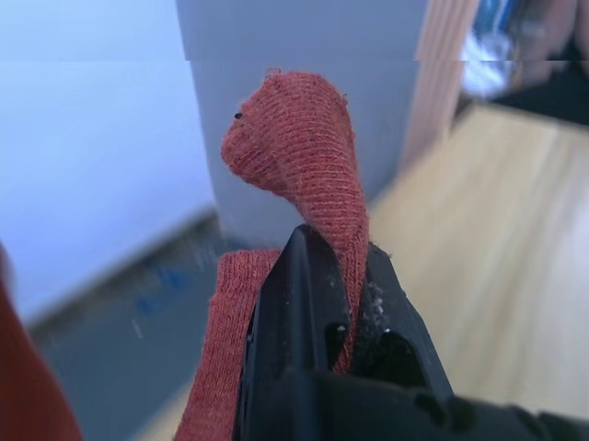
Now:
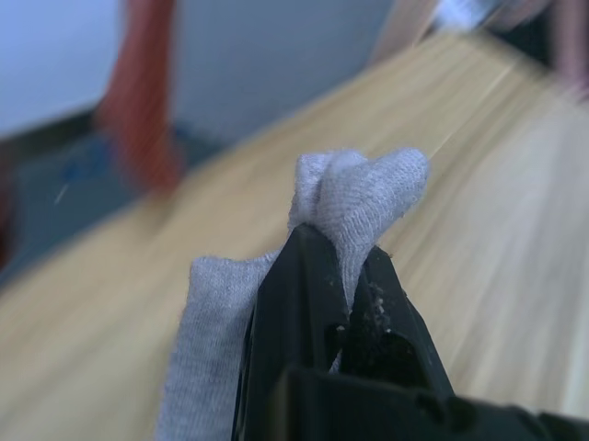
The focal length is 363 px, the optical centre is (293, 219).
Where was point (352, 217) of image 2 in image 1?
moved
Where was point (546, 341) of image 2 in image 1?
out of view
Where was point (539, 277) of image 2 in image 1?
out of view
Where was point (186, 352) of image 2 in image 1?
moved
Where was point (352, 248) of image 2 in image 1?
moved
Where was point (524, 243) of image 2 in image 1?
out of view
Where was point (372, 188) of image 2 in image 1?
moved
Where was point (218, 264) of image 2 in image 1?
moved
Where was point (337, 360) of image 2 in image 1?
on the gripper
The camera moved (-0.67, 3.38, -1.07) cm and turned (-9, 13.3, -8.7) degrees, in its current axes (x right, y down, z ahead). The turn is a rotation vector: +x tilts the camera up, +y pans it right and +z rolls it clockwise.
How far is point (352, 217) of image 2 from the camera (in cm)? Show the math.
In image 1: it moved, so can't triangulate
Depth by eye: about 7.4 cm
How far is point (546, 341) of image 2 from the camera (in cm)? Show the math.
In image 1: out of view, so can't triangulate
Depth by eye: about 19.5 cm
